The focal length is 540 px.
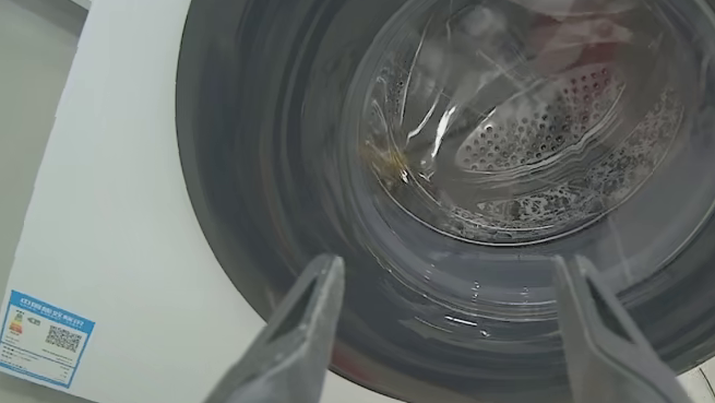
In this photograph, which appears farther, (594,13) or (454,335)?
(454,335)

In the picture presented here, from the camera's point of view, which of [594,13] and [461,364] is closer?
[594,13]

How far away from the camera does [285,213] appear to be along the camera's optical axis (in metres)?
0.398

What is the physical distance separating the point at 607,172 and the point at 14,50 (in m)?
0.956

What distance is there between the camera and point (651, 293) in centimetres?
41.9

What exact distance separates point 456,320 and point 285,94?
0.226 meters

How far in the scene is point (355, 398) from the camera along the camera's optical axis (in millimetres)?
522

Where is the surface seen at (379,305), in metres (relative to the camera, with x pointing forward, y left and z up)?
(0.429, -0.018, -0.084)

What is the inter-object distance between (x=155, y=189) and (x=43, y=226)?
0.345ft

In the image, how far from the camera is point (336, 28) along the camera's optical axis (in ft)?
1.117

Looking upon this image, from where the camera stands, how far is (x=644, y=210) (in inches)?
16.24

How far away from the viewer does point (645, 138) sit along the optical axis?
1.267 ft

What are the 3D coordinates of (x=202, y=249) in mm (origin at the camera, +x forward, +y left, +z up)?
(440, 119, -38)

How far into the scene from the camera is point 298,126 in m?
0.376

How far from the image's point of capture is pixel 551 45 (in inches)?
14.24

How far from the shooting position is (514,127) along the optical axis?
0.404 m

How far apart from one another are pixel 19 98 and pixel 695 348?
0.961 meters

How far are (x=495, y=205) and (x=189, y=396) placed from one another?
0.356 metres

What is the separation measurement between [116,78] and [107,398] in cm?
34.3

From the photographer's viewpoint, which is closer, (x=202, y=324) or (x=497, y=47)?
(x=497, y=47)

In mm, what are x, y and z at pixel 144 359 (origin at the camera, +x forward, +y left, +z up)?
(518, 196, -148)
